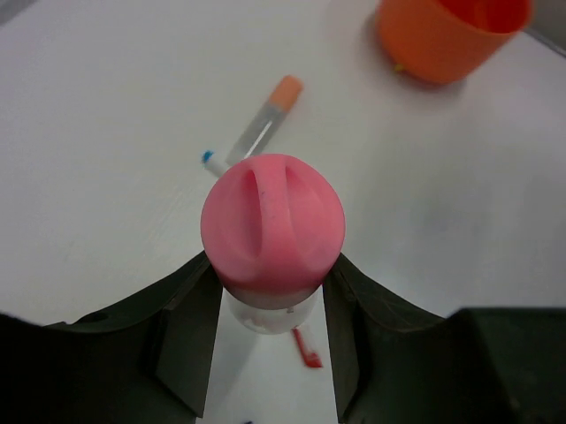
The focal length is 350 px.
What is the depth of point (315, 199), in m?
0.102
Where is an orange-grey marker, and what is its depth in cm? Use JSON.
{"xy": [271, 114], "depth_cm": 34.0}
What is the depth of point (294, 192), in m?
0.100
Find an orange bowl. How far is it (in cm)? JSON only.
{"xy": [439, 39], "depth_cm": 35.5}
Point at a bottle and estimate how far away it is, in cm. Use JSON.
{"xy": [274, 223], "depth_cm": 9.0}
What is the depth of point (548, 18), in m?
0.528
